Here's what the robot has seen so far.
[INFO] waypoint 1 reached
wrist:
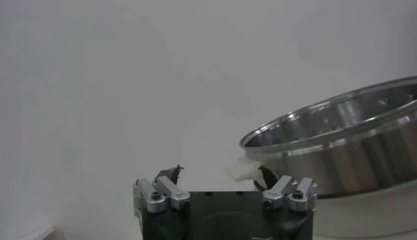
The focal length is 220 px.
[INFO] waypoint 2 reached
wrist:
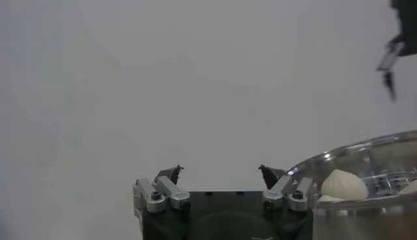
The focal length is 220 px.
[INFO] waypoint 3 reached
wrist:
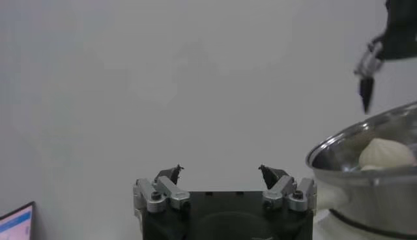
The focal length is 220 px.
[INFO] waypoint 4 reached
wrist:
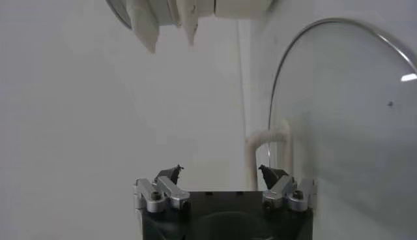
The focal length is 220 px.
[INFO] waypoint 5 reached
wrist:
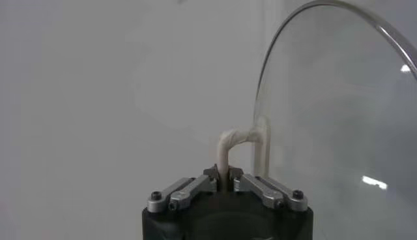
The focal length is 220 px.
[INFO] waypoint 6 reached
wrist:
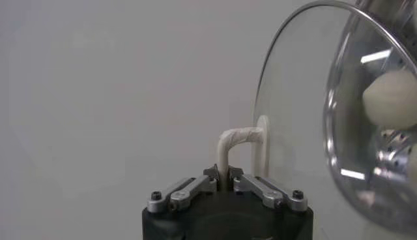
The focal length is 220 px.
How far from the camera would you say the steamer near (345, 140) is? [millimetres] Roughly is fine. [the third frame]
about 413 mm
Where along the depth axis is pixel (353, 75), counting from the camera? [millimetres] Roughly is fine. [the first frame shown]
about 680 mm
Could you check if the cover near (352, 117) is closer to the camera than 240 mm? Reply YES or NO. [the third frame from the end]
YES
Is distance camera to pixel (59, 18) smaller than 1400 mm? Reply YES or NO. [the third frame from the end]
YES
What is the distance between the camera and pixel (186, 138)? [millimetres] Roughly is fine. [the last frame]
about 562 mm
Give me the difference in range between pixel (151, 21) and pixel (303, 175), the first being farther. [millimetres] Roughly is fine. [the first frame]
about 392 mm
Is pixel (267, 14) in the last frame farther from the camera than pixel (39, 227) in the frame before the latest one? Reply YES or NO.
NO
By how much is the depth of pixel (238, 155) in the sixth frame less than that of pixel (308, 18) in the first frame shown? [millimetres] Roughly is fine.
104 mm
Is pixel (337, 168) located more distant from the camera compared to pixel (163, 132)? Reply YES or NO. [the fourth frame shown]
NO
